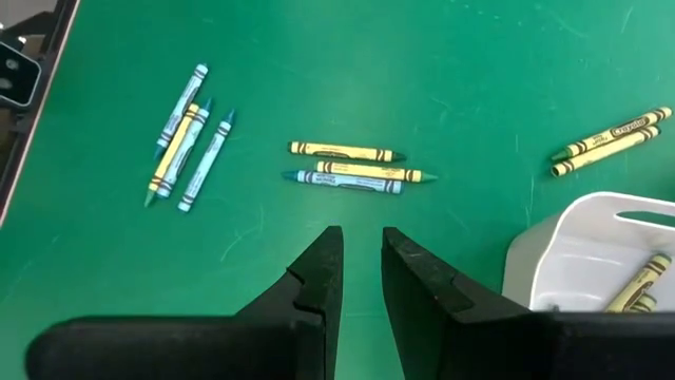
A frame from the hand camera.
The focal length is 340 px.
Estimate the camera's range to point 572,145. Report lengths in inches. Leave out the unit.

9.5

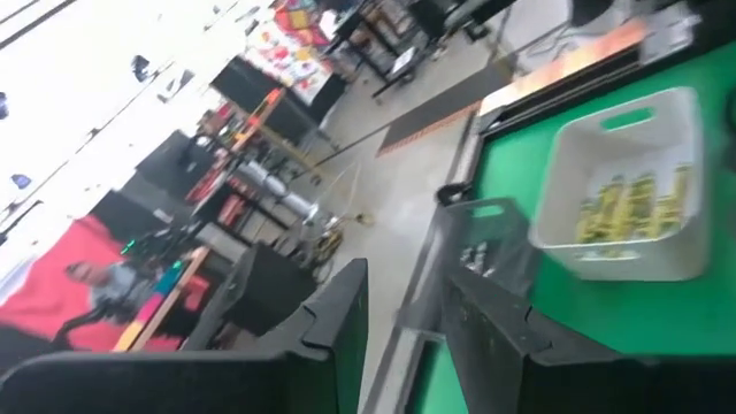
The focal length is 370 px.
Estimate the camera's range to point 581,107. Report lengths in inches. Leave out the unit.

23.6

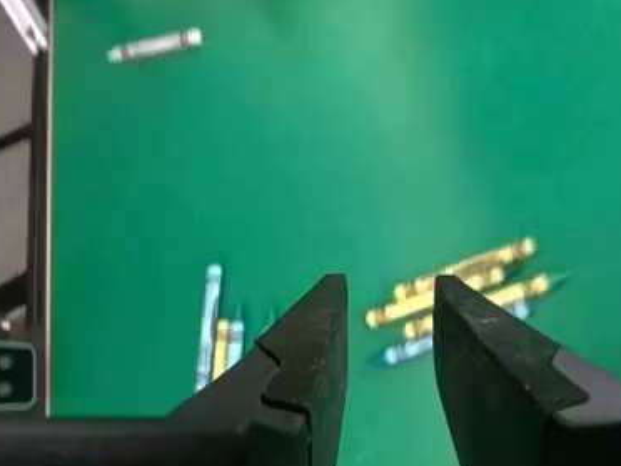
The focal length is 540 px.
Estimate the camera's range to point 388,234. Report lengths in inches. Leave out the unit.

12.5

